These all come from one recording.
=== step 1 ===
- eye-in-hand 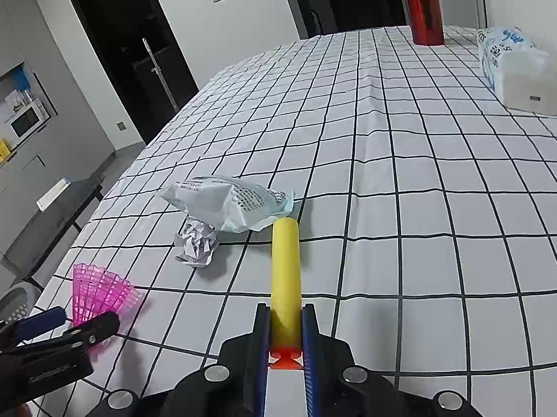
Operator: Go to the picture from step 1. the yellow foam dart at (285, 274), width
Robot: Approx. 0.012 m
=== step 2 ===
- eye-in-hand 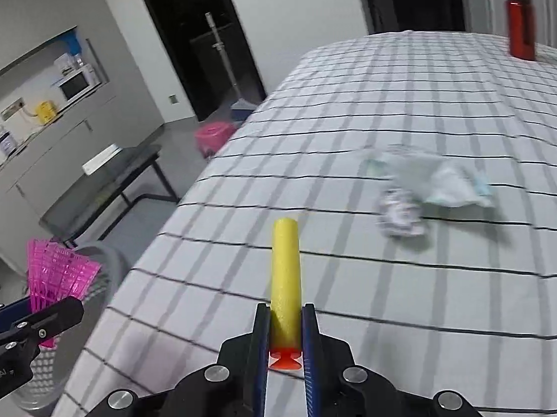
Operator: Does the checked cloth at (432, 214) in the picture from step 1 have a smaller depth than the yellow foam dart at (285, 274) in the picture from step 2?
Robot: No
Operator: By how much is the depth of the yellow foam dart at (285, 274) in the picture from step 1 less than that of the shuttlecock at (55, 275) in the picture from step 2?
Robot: 0.028 m
